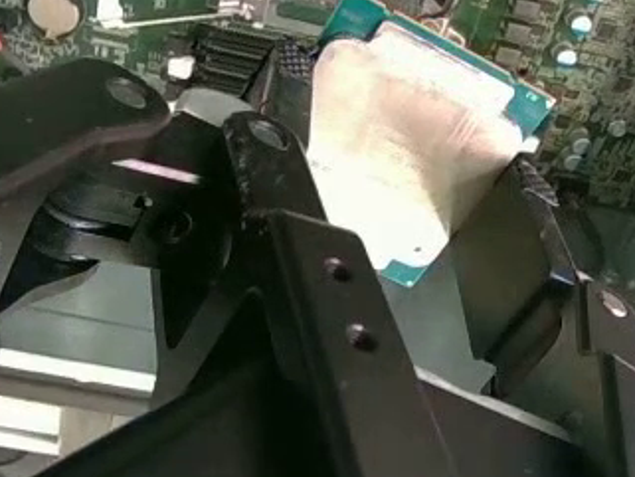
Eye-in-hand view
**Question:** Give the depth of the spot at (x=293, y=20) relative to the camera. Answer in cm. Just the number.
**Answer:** 31.1

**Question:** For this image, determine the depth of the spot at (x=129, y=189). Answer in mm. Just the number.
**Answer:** 104

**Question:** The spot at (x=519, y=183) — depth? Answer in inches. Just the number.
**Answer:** 5.5

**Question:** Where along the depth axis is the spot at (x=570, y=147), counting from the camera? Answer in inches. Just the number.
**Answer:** 13.5

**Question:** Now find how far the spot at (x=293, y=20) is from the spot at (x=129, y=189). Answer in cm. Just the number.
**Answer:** 22.3

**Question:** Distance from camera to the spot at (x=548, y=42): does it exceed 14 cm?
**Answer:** yep

